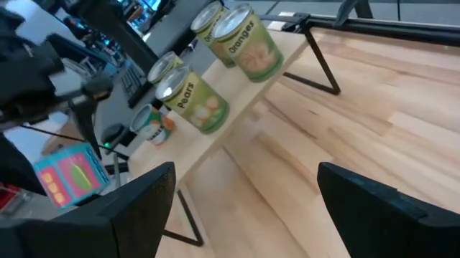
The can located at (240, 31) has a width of 6 centimetres.
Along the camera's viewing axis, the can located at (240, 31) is 31 centimetres out.
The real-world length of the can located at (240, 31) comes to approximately 11 centimetres.
